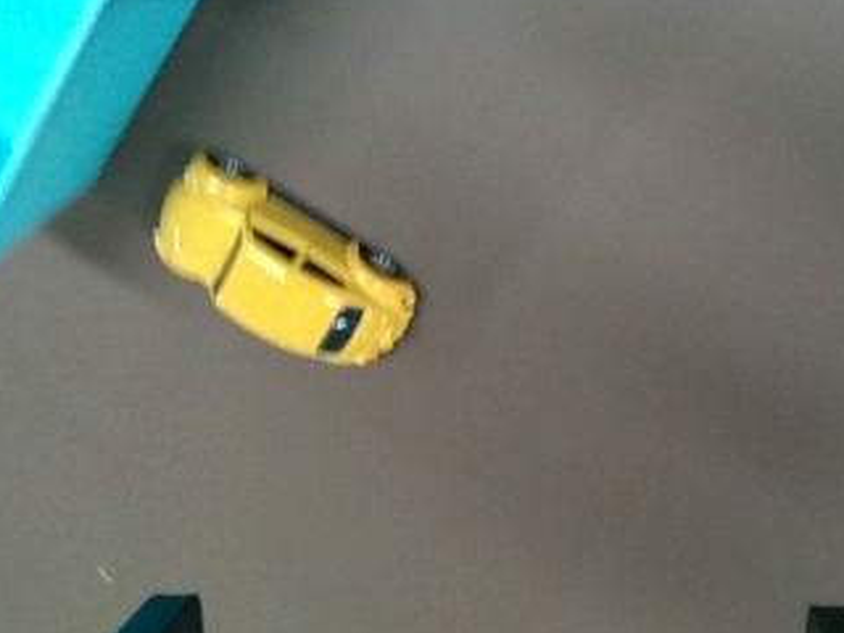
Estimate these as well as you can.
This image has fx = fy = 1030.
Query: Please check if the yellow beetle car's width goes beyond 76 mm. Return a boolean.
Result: false
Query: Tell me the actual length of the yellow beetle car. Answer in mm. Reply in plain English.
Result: The actual length of the yellow beetle car is close to 104 mm.
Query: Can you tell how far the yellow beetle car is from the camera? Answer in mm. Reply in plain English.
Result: In this image, the depth of the yellow beetle car is roughly 387 mm.
